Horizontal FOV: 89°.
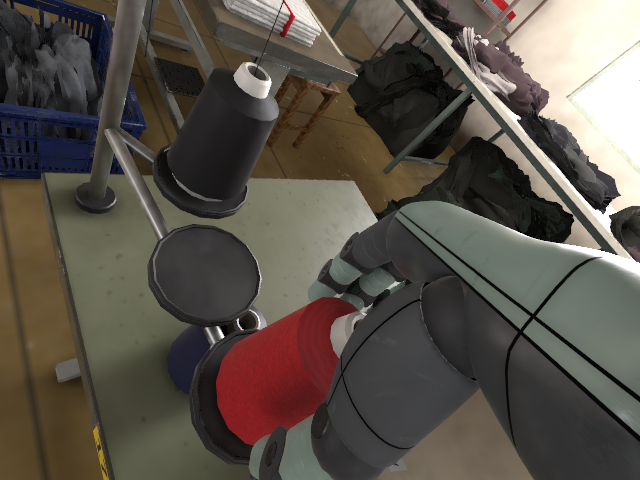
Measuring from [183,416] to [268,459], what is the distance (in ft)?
0.748

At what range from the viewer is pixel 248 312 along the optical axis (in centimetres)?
27.9

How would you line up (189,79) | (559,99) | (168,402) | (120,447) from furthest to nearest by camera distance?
(559,99), (189,79), (168,402), (120,447)

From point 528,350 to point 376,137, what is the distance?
3.108 metres

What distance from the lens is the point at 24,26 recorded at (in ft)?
3.224

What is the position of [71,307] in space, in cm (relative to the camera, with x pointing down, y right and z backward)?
(6.5, -23.9, -31.1)

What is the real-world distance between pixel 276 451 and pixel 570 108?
4384 mm

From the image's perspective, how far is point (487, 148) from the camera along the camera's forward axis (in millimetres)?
2515

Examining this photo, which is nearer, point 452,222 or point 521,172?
point 452,222

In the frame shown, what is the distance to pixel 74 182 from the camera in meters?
0.376

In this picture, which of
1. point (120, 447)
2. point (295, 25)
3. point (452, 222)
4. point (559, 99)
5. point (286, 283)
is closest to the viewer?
point (452, 222)

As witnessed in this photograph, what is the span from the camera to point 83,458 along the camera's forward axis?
2.630 ft

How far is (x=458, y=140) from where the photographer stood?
416.8 centimetres

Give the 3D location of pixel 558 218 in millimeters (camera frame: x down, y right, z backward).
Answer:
(-161, 1782, -2421)

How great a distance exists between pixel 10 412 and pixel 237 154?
97.1 cm

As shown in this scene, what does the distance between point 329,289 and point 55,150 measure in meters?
1.213

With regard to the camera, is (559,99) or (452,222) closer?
(452,222)

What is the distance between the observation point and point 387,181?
2.615 m

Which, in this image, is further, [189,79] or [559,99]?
[559,99]

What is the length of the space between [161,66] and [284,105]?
93.7 cm

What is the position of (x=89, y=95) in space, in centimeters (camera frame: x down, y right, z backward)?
(-48.7, -77.7, -109.3)

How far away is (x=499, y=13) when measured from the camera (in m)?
3.231

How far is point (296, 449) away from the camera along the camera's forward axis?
11.8 cm
